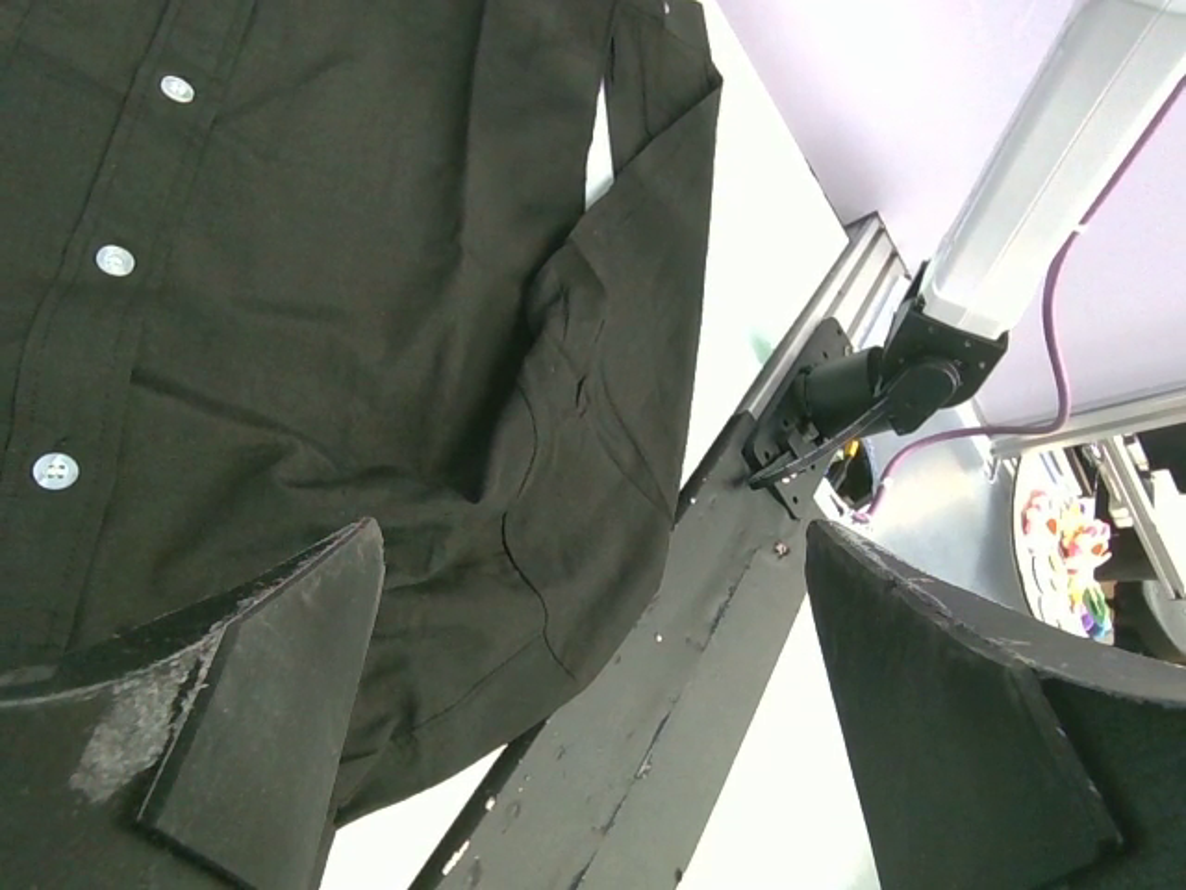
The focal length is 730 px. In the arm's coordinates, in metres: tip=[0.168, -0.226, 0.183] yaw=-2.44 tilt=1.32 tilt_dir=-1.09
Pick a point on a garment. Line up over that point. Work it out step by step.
Garment: pixel (334, 280)
Where the gripper would land: (297, 618)
Offset right in the picture ≈ -0.005 m, ignoring height (the point only appears right of the landing spot because of the viewpoint)
Offset up in the picture ≈ 0.144 m
Picture right, in the arm's axes = (cos(yaw), sin(yaw)) = (cos(-2.44), sin(-2.44)) = (-0.764, -0.645)
Picture up, in the arm's axes = (-sin(yaw), cos(yaw)) = (0.645, -0.764)
Move = offset right * picture right + offset up * picture up = -0.005 * (-0.764, -0.645) + 0.144 * (0.645, -0.764) = (0.097, -0.107) m
New position = tip + move = (0.168, -0.226) + (0.097, -0.107) = (0.265, -0.333) m
Distance to move = sqrt(0.097^2 + (-0.107)^2) = 0.144 m
Lined up to begin with (within 0.02 m)? 0.144 >= 0.02, so no
